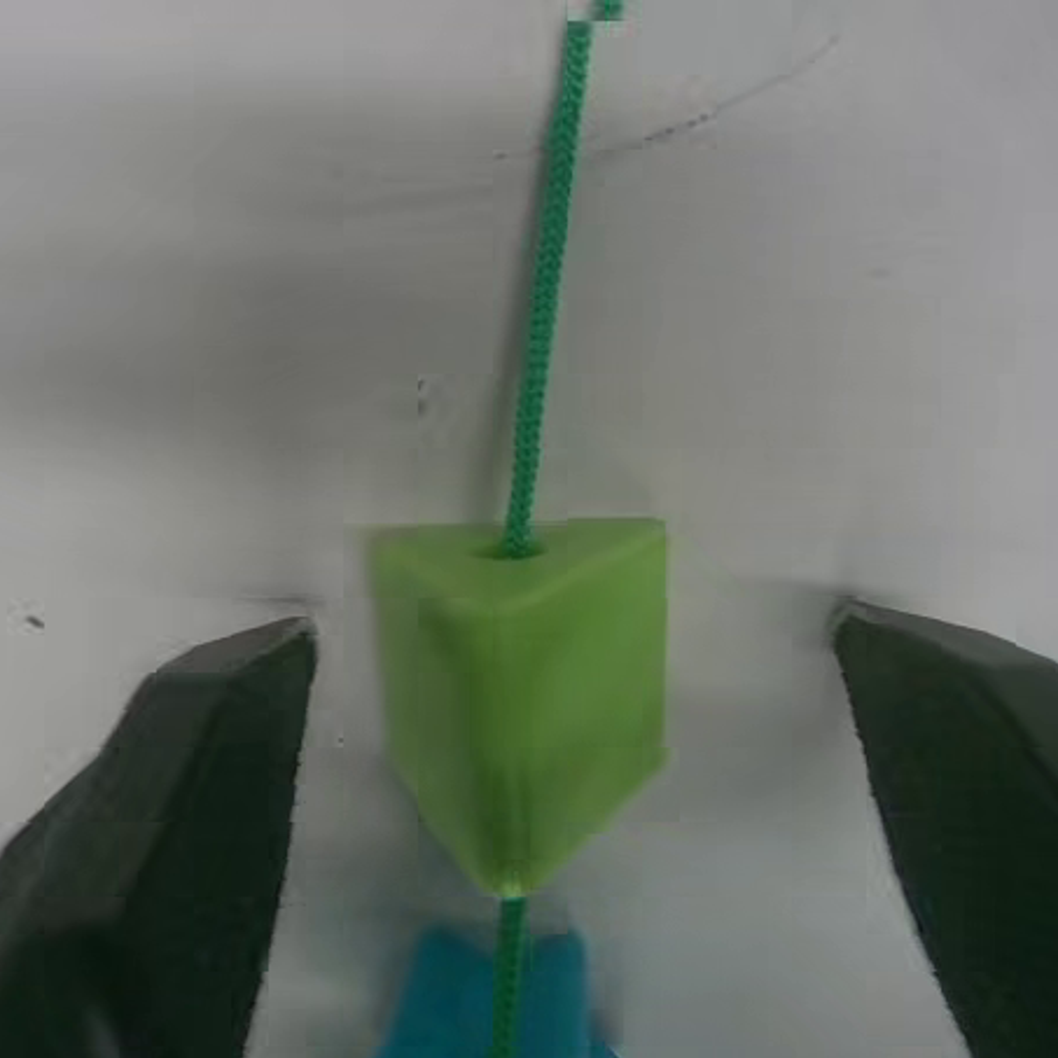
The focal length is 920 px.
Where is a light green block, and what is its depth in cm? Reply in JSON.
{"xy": [521, 664], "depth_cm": 8.1}
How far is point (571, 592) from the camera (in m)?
0.083
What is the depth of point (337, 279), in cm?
9.6
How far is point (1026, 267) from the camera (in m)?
0.091
